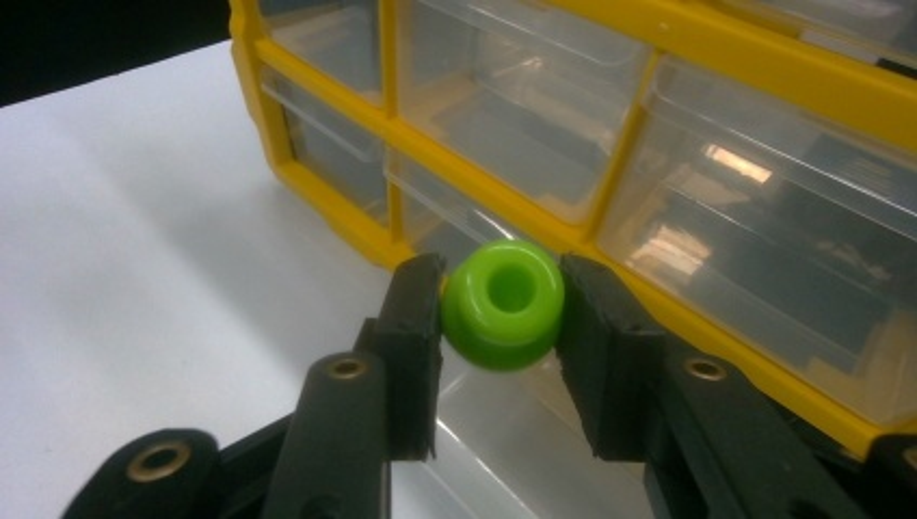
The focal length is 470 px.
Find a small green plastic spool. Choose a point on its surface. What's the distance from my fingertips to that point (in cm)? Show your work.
Where the fingertips would meet: at (495, 286), depth ~ 11.2 cm
Small green plastic spool: at (504, 286), depth ~ 9.3 cm
Ahead = object depth - fingertip depth = 9.3 - 11.2 = -1.9 cm
Right of the fingertips ~ 0.0 cm
Down from the fingertips ~ -0.1 cm
Distance = sqrt(ahead**2 + right**2 + down**2) = sqrt((-1.9)**2 + 0.0**2 + (-0.1)**2) = 1.9 cm
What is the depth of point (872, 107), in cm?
10.7
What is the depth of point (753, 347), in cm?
16.7
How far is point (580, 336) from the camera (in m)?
0.085
